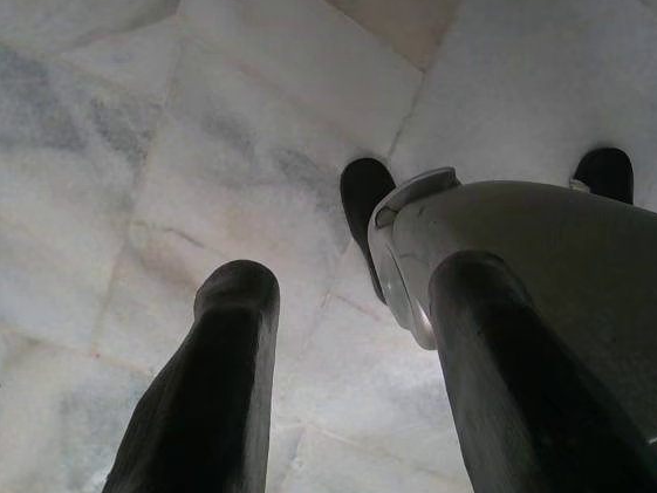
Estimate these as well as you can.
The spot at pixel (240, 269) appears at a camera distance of 98 millimeters.
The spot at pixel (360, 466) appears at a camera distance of 652 millimeters.
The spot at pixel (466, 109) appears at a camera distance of 574 millimeters.
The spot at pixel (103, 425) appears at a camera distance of 649 millimeters.
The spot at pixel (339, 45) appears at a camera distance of 562 millimeters.
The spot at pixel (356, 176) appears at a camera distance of 576 millimeters.
